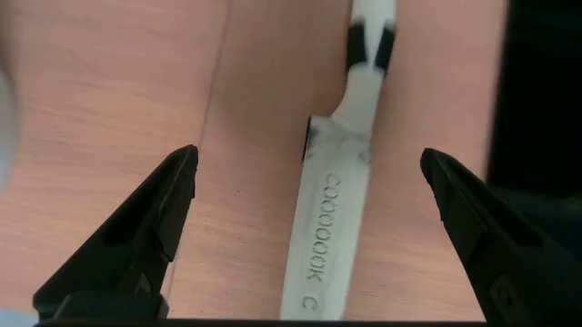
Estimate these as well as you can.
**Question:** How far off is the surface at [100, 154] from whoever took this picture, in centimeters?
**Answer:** ~20.5 cm

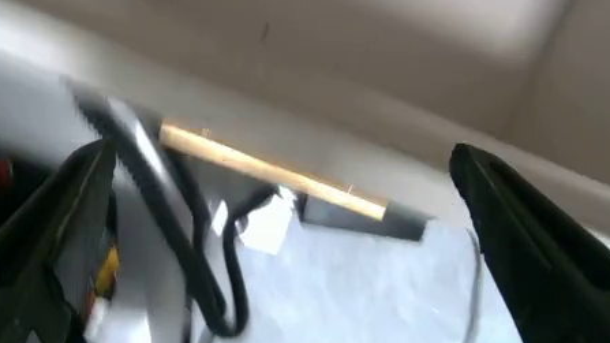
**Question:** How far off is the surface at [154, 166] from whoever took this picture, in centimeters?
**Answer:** ~46.9 cm

